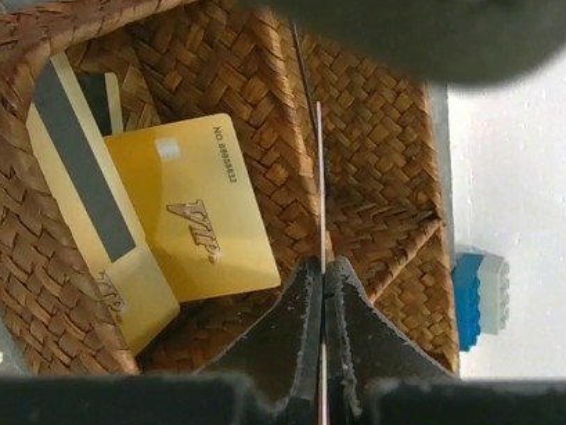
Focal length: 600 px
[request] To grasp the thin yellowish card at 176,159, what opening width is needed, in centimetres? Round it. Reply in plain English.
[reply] The thin yellowish card at 176,159 measures 5 centimeters across.
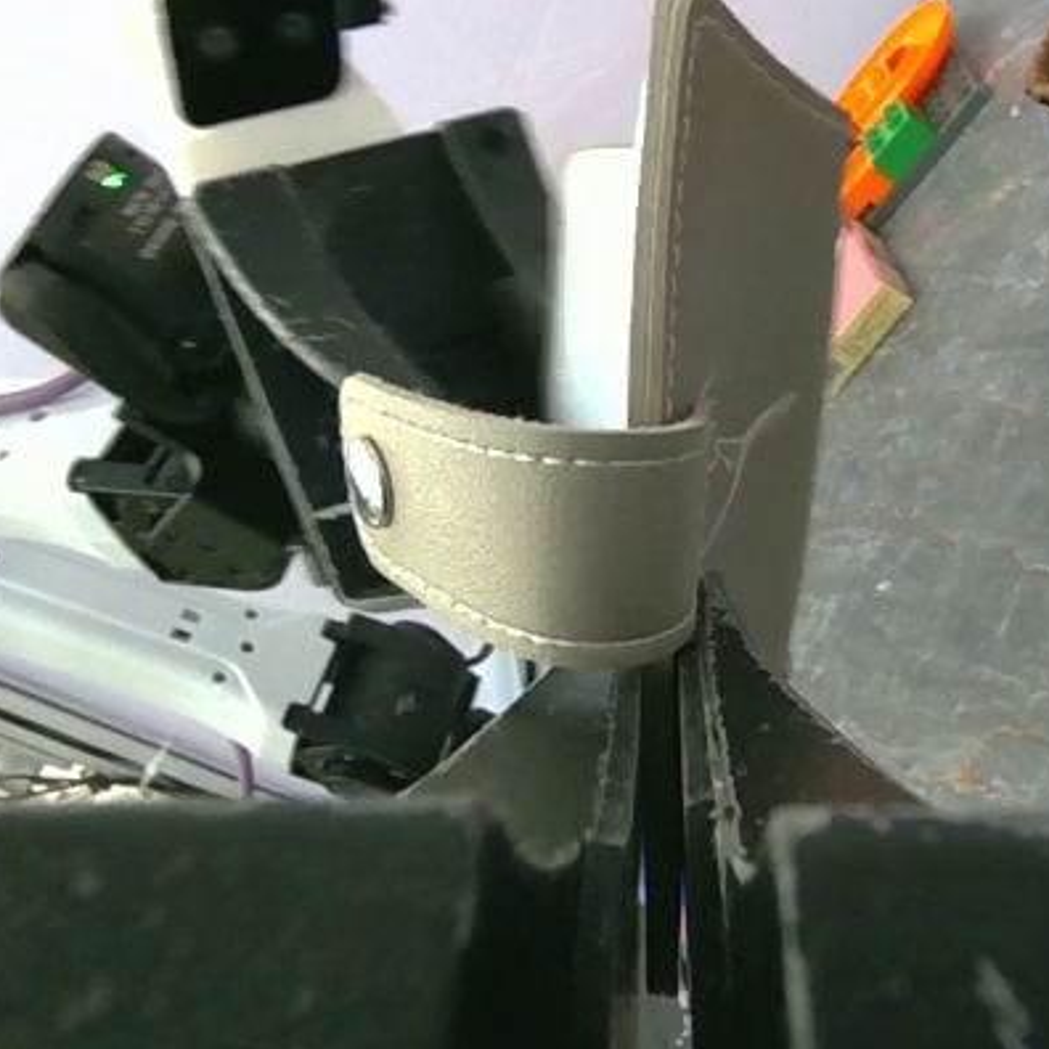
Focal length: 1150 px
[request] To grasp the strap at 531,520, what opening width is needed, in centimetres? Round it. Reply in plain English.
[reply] The strap at 531,520 measures 2 centimeters across.
